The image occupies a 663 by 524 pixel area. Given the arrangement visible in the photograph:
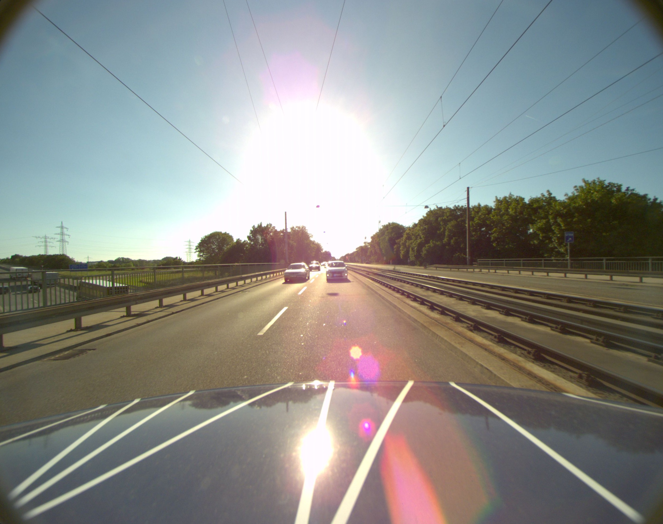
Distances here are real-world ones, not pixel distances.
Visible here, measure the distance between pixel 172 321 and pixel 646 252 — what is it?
99.6 ft

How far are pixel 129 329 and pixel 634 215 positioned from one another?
106ft

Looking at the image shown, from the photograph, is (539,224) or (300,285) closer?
(300,285)

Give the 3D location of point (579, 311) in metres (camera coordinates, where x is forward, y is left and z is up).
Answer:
(6.82, -7.21, -1.36)

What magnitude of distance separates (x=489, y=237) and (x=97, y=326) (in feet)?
129

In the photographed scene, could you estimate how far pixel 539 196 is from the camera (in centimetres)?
2679

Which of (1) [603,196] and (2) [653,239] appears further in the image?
(1) [603,196]

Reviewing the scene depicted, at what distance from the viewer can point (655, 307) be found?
7147mm

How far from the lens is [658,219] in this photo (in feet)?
56.7

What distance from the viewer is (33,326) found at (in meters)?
4.49

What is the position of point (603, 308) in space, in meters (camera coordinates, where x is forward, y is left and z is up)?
(6.48, -7.52, -1.23)

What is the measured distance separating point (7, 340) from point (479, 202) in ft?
165

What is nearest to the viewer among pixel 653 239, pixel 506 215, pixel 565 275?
pixel 565 275

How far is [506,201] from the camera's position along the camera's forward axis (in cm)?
3241

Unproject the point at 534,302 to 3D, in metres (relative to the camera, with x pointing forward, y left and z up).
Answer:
(8.25, -7.16, -1.33)

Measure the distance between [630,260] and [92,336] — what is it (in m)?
30.9

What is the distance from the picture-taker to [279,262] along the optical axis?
49.0 m

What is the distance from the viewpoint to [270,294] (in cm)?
1190

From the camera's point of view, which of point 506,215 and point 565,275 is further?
point 506,215

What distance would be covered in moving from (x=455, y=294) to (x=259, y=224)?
166ft

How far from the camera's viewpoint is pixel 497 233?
28633 millimetres

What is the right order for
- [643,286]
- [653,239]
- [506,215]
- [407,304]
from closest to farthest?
[407,304] → [643,286] → [653,239] → [506,215]

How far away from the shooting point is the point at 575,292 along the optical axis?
1043cm
